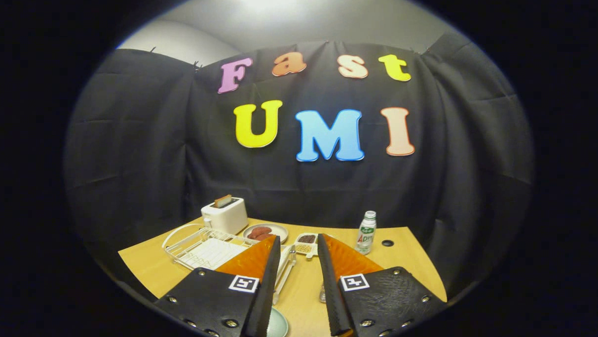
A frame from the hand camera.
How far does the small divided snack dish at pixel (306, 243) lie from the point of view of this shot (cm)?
57.6
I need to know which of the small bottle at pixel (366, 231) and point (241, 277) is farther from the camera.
small bottle at pixel (366, 231)
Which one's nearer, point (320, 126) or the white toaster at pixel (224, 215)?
white toaster at pixel (224, 215)
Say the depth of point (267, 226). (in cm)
73.3
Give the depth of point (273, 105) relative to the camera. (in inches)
32.9
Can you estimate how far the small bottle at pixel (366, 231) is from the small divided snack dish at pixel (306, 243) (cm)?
24.8
